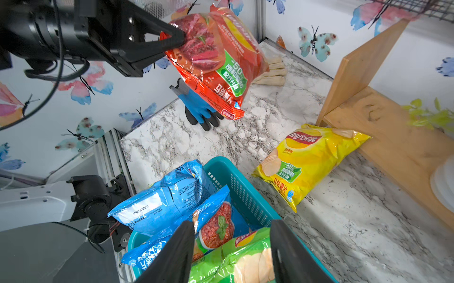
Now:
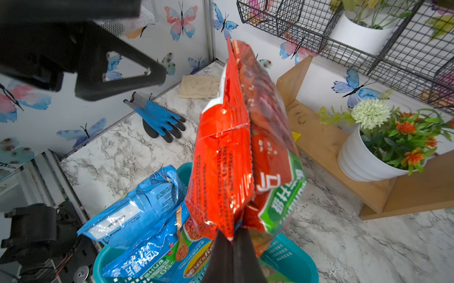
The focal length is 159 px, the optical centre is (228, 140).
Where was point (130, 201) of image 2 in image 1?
[154, 193]
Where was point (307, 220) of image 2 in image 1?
[364, 251]
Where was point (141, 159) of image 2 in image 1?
[180, 145]
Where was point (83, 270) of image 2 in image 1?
[127, 236]
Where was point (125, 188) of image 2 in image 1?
[165, 170]
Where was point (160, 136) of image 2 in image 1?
[199, 123]
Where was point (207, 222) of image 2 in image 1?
moved
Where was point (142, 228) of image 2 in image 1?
[164, 221]
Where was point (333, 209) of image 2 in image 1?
[411, 246]
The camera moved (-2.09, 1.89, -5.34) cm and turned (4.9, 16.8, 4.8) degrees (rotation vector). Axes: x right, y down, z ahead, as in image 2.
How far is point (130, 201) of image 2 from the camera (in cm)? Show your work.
Same point in image 1: (154, 193)
Lens distortion: small
Corrected for the turn = (154, 193) rotated by (-4.9, -16.8, -4.8) degrees = (88, 232)
Shift in x = 88 − 130 = -42 px
Pixels from centre = 88 − 228 = -140 px
Depth = (focal length × move right − pixels from centre × move ahead) / shift = (159 × (-2.09) − (-140) × (-5.34)) / (-42) = (-332.31 − 747.6) / (-42) = -1079.91 / (-42) = 25.7 cm
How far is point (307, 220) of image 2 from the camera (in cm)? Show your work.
Same point in image 1: (364, 251)
Lens distortion: small, but non-square pixels can throw off triangulation
Depth by eye ≈ 42.7 cm
